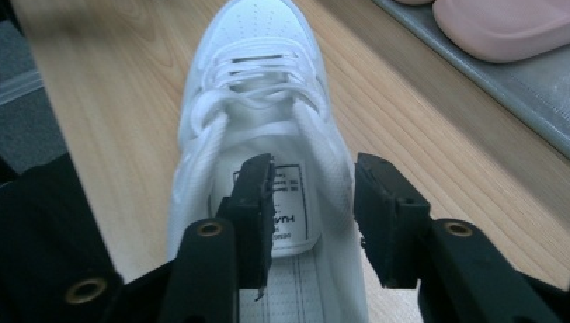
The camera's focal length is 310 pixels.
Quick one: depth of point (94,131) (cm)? 23.9
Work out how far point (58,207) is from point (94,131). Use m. 0.097
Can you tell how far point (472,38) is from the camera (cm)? 24.1
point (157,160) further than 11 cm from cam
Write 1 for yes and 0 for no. 1
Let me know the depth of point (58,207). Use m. 0.280
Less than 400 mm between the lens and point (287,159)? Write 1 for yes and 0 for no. 1
